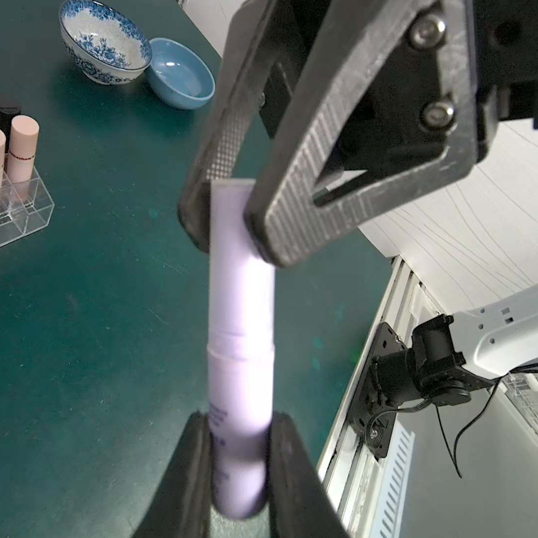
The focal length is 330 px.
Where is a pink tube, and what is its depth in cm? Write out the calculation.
Location: (242, 274)
Edge pixels: (239, 519), (241, 179)
Size in pixels = √((241 − 239)² + (519 − 179)²) = 340 px
Physical size ≈ 7.9 cm
Distance = focal length × physical size / size in pixels = 330 × 7.9 / 340 = 7.7 cm
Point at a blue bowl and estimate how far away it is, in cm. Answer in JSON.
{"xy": [179, 76], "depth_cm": 54.0}
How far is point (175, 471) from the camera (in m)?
0.071
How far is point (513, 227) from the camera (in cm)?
60.0
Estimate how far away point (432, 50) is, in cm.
7.4
